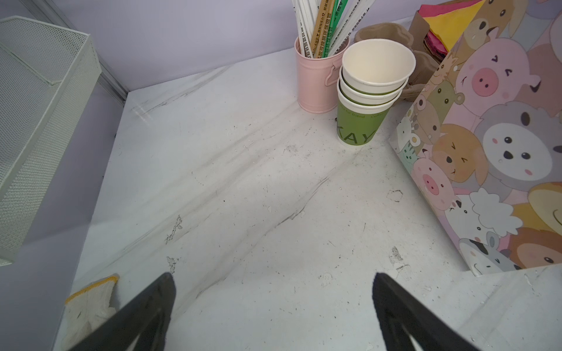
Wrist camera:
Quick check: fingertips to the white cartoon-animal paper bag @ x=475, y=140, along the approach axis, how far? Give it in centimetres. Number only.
13.5

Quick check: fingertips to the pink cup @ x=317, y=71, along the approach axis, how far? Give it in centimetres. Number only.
31.3

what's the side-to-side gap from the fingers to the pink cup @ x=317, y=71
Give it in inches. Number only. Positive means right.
+3.0

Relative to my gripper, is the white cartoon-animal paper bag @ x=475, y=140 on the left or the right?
right

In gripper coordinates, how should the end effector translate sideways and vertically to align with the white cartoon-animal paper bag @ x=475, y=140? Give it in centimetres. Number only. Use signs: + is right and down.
+21.2, -2.3

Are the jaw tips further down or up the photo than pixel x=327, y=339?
up

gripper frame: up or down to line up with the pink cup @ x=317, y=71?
up

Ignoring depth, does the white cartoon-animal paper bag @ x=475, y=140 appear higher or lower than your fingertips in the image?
higher

